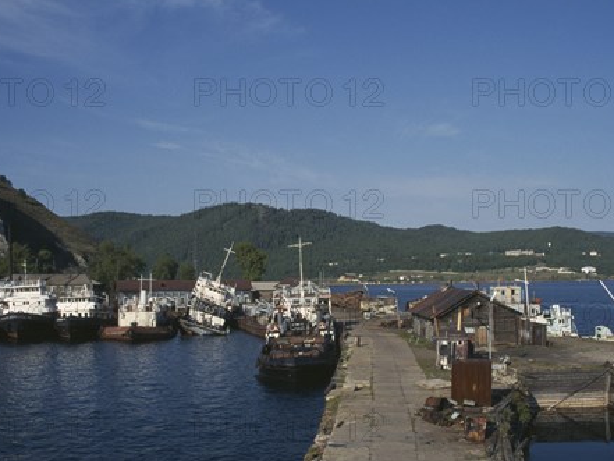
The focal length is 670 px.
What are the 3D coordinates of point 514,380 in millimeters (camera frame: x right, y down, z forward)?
(10972, 7969, 35184)

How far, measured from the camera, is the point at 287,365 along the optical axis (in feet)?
157

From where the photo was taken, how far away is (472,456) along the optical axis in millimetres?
21487

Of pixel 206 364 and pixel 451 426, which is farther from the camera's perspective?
pixel 206 364

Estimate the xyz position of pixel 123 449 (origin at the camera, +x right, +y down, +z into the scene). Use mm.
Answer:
(-8804, 10505, 32511)

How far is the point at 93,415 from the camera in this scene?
1585 inches

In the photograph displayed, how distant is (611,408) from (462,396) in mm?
13013

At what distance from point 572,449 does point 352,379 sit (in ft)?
38.4

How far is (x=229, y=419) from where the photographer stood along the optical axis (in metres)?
38.6

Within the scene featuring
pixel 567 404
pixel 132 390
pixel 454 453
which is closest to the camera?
pixel 454 453

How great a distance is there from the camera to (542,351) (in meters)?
47.2

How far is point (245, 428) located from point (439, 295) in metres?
28.2

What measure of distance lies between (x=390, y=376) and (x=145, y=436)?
13452 millimetres

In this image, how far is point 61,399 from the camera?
150ft

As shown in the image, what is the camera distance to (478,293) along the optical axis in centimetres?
5064

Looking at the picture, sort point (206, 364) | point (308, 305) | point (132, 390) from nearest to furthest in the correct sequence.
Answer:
point (132, 390), point (206, 364), point (308, 305)

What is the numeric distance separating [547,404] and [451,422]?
13.2 m

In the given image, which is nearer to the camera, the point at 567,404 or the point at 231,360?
the point at 567,404

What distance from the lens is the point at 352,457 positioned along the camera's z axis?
2160cm

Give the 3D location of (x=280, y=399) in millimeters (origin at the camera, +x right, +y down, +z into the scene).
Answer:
(-1735, 11143, 44423)

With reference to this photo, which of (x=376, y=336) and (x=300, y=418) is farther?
(x=376, y=336)

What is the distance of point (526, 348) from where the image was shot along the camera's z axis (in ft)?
160

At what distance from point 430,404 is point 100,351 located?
52636mm
